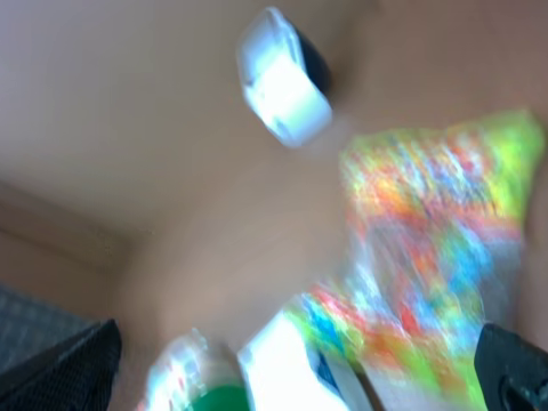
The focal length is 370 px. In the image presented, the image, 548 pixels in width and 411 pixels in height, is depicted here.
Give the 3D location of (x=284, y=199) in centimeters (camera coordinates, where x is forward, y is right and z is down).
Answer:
(44.8, 1.4, -0.8)

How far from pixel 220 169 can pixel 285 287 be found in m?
0.41

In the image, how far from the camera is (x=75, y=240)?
103.3cm

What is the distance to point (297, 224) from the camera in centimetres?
39.7

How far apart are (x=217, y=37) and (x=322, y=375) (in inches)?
20.47

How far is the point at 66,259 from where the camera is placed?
100.1 centimetres

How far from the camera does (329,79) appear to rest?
50.0cm

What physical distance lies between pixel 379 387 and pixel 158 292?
520 millimetres

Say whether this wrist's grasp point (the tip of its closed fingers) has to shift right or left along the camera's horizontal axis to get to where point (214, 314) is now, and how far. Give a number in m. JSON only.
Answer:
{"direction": "left", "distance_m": 0.078}

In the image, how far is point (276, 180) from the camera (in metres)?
0.49

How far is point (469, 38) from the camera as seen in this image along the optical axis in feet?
1.03

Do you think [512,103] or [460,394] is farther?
[512,103]

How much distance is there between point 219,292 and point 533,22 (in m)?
0.42

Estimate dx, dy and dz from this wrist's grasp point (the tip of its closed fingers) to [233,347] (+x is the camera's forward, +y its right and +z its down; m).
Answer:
(0.287, -0.047, 0.111)

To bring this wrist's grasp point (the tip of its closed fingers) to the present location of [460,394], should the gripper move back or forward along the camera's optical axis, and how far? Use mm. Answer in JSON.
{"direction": "forward", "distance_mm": 87}

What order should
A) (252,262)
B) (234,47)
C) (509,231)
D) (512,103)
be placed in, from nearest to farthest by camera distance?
(509,231), (512,103), (252,262), (234,47)

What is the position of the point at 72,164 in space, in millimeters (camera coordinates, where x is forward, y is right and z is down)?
(860, -451, -91)

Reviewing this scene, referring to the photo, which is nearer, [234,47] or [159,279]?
[234,47]

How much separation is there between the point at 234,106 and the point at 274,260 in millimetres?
374

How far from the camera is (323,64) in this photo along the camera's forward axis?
509mm

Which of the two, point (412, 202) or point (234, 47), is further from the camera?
point (234, 47)

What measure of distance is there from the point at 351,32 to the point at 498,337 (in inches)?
21.05

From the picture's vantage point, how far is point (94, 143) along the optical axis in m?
0.80

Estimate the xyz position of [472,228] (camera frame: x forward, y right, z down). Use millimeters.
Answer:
(222, 123, 15)

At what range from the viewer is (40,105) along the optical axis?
73.2 centimetres

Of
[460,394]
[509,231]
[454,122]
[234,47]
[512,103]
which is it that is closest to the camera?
[460,394]

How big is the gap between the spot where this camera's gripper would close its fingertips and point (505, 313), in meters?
0.14
